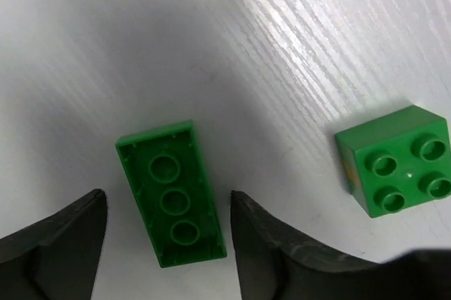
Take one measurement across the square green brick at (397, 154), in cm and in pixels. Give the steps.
Actual size ≈ 3.6 cm
Edge pixels: (386, 115), (413, 206)
Size in the image = √((413 - 386)² + (206 - 115)²) = 95 px
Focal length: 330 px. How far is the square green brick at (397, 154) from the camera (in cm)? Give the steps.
Depth = focal length · actual size / size in the image = 330 · 3.6 / 95 = 12.5 cm
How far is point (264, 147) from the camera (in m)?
0.142
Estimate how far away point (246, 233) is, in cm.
10.9
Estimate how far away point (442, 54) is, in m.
0.123
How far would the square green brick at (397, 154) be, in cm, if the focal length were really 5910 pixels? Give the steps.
Depth = focal length · actual size / size in the image = 5910 · 3.6 / 95 = 224.0 cm
